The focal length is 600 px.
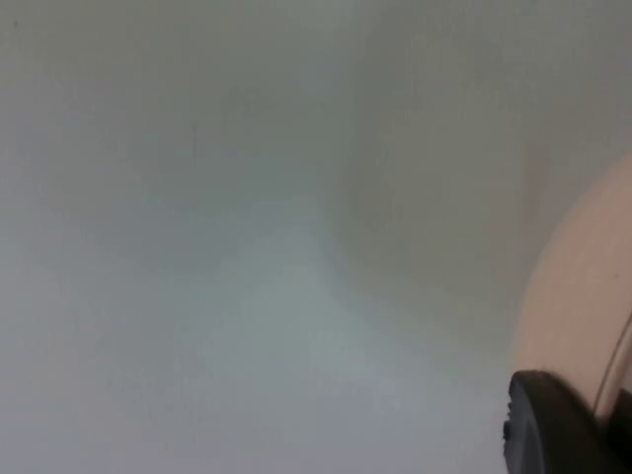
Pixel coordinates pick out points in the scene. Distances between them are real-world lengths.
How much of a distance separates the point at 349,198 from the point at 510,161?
5.4 cm

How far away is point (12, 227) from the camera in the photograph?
6.87 inches

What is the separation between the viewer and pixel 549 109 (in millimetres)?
197

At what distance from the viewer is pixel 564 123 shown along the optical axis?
20.0 cm

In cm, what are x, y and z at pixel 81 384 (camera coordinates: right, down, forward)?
(-7.5, 4.3, 19.2)

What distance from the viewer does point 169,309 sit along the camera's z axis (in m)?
0.192

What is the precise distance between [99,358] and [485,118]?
0.143m

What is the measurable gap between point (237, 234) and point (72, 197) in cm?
4.9

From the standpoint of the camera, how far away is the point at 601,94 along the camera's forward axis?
20.3cm

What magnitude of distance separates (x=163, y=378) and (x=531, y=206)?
13.5 cm

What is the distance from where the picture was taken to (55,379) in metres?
0.189

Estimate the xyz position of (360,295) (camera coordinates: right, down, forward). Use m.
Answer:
(0.014, 0.016, 0.205)

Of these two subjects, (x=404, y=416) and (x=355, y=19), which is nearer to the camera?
(x=355, y=19)

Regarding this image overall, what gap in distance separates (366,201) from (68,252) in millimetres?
92

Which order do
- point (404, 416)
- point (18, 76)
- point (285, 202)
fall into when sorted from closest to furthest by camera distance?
1. point (18, 76)
2. point (285, 202)
3. point (404, 416)

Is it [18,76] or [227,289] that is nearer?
[18,76]

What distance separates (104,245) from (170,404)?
0.058 meters

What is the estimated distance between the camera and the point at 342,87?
18.4 centimetres

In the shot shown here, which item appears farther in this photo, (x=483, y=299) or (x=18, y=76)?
(x=483, y=299)

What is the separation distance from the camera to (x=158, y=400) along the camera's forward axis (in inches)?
7.83

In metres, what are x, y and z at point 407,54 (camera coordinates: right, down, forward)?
(0.026, -0.059, 0.185)

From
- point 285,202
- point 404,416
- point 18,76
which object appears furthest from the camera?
point 404,416

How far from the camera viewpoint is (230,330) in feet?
0.650
